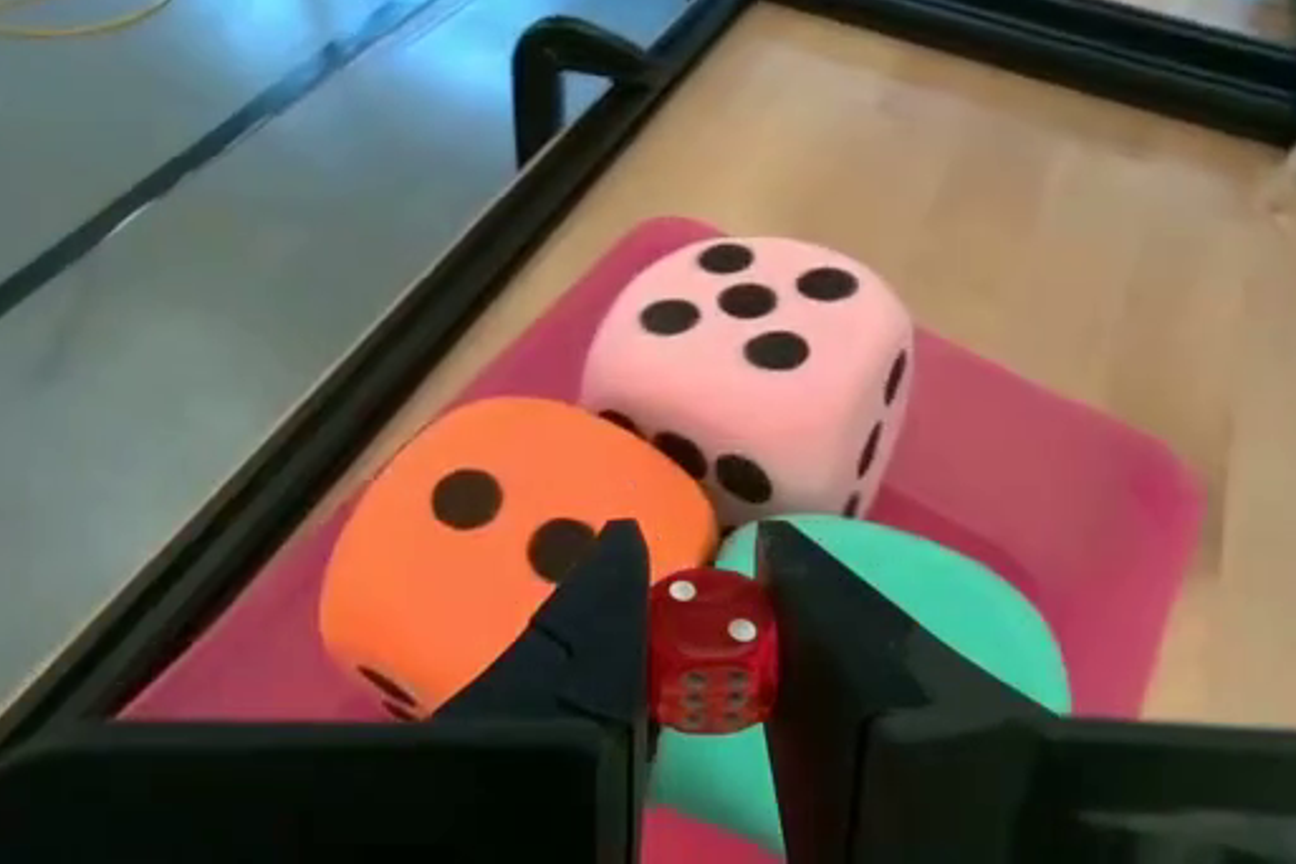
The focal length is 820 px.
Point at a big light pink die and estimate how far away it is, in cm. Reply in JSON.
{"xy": [751, 347], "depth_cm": 21.3}
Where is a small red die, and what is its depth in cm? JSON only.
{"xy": [711, 615], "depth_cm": 8.4}
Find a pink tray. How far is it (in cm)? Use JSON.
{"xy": [1032, 483], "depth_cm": 29.0}
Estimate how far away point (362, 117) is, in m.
1.646
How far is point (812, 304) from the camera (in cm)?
22.5
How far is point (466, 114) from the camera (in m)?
1.655
